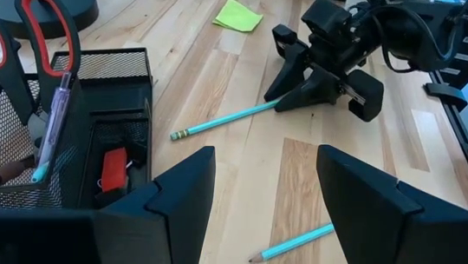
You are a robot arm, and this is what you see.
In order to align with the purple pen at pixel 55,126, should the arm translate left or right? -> Looks like left.
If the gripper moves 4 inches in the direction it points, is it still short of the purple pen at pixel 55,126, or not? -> no
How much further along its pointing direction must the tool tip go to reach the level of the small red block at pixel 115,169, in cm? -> Still 13.1 centimeters.
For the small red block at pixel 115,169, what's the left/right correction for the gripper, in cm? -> Looks like 13.0 centimeters left.
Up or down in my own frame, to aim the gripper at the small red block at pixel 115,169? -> The gripper should go down.
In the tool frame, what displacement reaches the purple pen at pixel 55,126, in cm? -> It's 14.2 centimeters left, 2.2 centimeters down and 8.3 centimeters forward in the gripper's frame.
